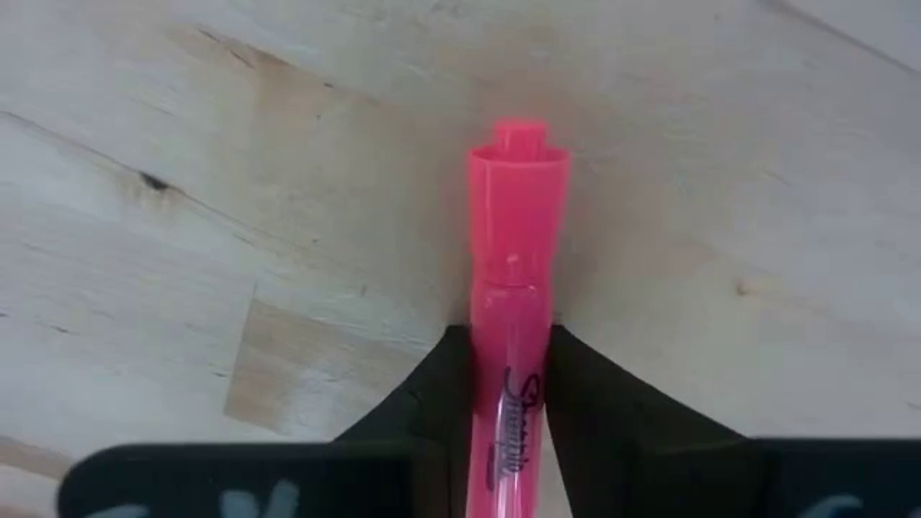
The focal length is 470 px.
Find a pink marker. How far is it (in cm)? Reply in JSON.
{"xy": [513, 274], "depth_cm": 8.4}
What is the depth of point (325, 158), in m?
0.090
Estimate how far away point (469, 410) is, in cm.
8.9
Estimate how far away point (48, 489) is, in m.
0.131
